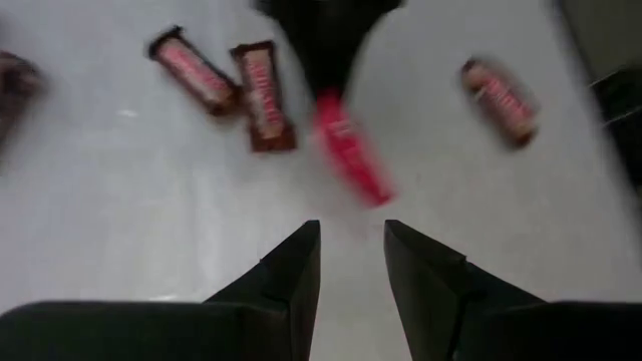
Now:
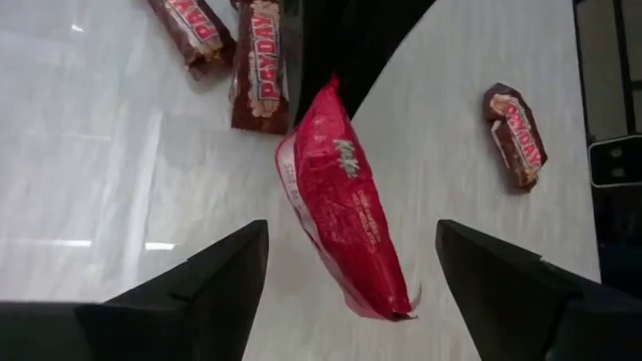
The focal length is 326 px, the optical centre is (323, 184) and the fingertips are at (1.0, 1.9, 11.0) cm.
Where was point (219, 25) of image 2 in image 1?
[226, 78]
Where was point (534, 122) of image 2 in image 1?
[518, 81]
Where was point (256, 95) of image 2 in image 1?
[264, 123]
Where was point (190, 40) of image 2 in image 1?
[208, 95]
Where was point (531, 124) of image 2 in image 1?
[510, 85]
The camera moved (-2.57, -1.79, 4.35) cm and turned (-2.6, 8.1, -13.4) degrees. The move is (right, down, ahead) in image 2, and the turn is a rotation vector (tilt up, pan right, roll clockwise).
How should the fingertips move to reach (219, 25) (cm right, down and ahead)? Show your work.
Match in image 1: (226, 78)
Lens distortion: small
With the camera's turn undone = (226, 78) rotated by (2.6, -8.1, 13.4) degrees = (203, 29)
Shift in x = 203 - 219 = -16 px
Pixels from centre = 203 - 323 = -120 px
Depth = (focal length * move right - pixels from centre * move ahead) / shift = (326 * (-2.57) - (-120) * 4.35) / (-16) = (-837.82 - (-522)) / (-16) = -315.82 / (-16) = 19.7 cm
Right of the camera = (x - centre x) * depth / focal length = (219 - 323) * 19.7 / 326 = -6.3 cm
Down from the camera = (y - centre y) * depth / focal length = (25 - 184) * 19.7 / 326 = -9.6 cm
Offset = (right, down, depth) - fingertips = (-6.3, -9.6, 19.7) - (1.0, 1.9, 11.0) = (-7.3, -11.5, 8.7) cm
Between the fingers? no
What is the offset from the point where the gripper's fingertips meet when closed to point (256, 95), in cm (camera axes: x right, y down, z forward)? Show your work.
Match in image 1: (264, 123)
Lens distortion: small
With the camera's turn undone = (264, 123) rotated by (2.6, -8.1, 13.4) degrees = (233, 87)
Shift in x = 233 - 256 = -23 px
Pixels from centre = 233 - 323 = -90 px
Depth = (focal length * move right - pixels from centre * move ahead) / shift = (326 * (-2.57) - (-90) * 4.35) / (-23) = (-837.82 - (-391.5)) / (-23) = -446.32 / (-23) = 19.4 cm
Right of the camera = (x - centre x) * depth / focal length = (256 - 323) * 19.4 / 326 = -4.0 cm
Down from the camera = (y - centre y) * depth / focal length = (95 - 184) * 19.4 / 326 = -5.3 cm
Offset = (right, down, depth) - fingertips = (-4.0, -5.3, 19.4) - (1.0, 1.9, 11.0) = (-5.0, -7.2, 8.4) cm
Between the fingers? no
